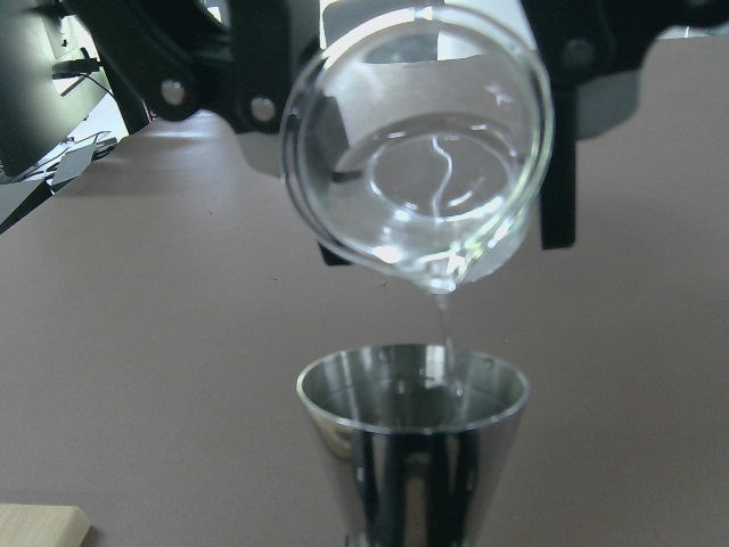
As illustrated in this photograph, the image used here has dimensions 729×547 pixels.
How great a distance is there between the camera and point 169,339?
399 mm

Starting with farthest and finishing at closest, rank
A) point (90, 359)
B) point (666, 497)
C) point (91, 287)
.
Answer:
point (91, 287)
point (90, 359)
point (666, 497)

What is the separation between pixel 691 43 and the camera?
954 millimetres

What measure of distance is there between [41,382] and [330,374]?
0.335m

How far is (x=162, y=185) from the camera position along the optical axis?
0.657 metres

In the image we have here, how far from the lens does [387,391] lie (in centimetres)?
13.2

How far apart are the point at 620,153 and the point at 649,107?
167mm

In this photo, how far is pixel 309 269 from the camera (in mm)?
460

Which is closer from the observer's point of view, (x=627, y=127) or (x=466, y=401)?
(x=466, y=401)

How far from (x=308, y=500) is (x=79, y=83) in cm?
84.2

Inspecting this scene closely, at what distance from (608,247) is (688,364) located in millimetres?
139

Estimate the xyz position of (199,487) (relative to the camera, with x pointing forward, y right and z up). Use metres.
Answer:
(0.287, -0.090, -0.114)

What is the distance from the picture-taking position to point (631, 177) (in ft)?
1.767

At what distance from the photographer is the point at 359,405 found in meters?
0.129

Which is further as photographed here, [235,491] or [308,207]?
[235,491]

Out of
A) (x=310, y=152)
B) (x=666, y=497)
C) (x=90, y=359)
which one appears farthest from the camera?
(x=90, y=359)

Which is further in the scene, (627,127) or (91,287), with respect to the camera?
(627,127)

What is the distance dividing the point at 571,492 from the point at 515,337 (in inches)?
4.64

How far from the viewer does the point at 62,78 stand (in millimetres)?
804

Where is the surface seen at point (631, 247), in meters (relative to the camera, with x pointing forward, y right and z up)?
(0.434, 0.218, 0.024)

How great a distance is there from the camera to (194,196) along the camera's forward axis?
619 mm

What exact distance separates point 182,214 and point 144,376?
0.258m

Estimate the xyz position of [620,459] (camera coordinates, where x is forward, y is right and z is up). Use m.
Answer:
(0.274, 0.132, -0.095)
